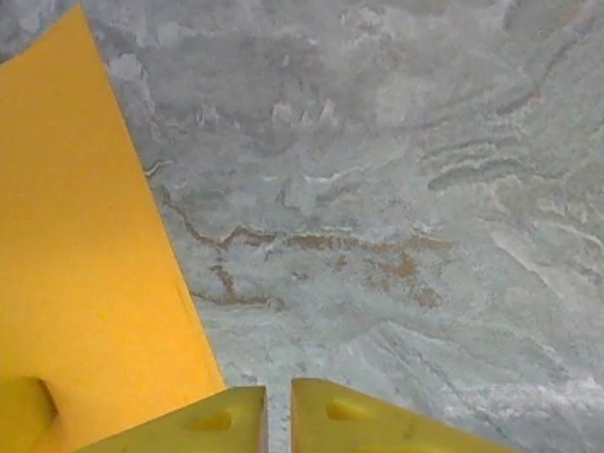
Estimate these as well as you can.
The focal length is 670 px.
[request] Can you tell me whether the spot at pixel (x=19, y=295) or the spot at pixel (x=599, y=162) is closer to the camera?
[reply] The spot at pixel (x=599, y=162).
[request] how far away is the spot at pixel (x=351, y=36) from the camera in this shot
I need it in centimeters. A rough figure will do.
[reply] About 12 cm.
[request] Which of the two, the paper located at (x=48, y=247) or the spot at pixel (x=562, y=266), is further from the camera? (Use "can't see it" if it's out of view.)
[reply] The paper located at (x=48, y=247).
